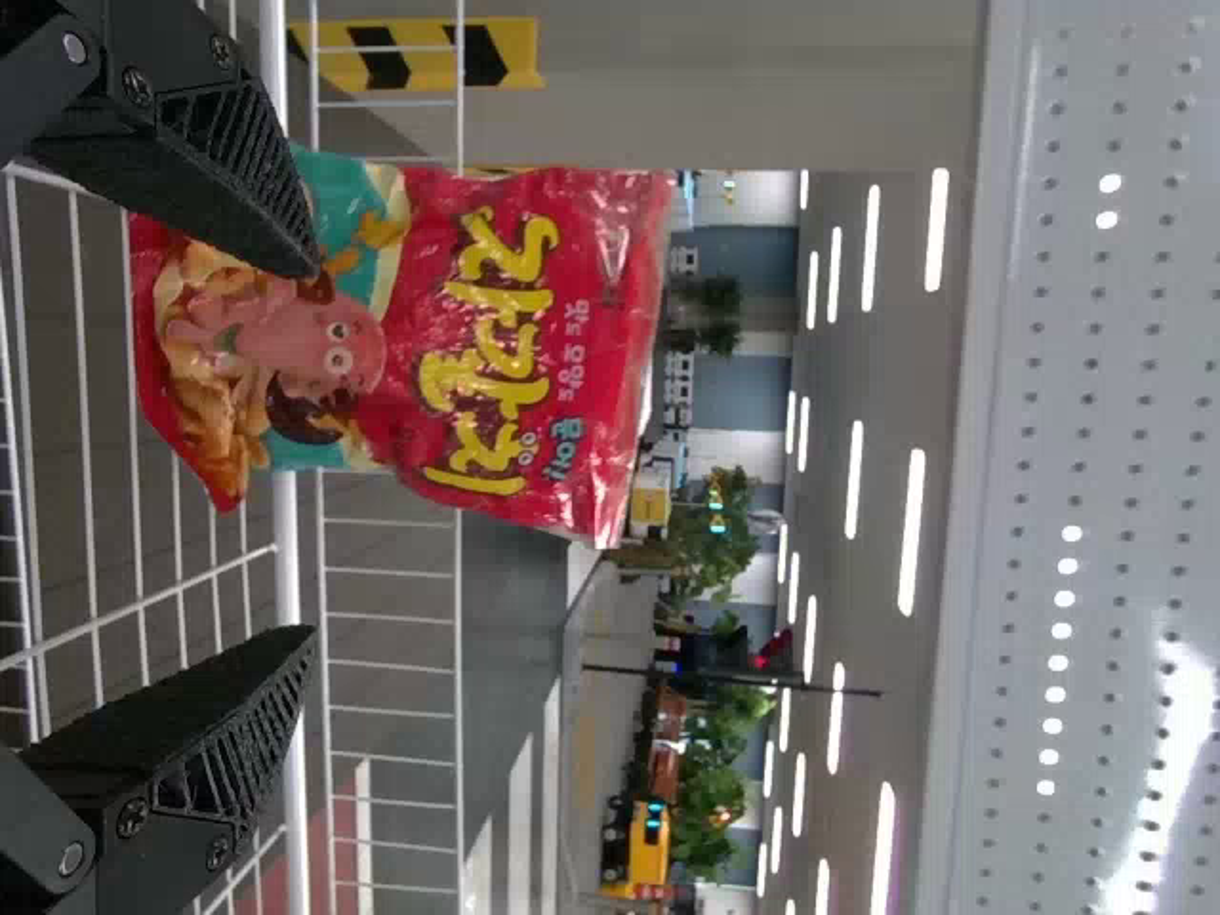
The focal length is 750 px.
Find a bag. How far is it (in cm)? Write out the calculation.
Position in the image: (464, 347)
Edges: (135, 315), (647, 361)
Apparent size = √((647 - 135)² + (361 - 315)²) = 514 px
Actual size ≈ 21.2 cm
Depth = focal length · actual size / apparent size = 750 · 21.2 / 514 = 30.9 cm
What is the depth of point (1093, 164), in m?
0.33
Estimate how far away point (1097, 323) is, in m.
0.34
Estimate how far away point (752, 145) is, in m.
1.79
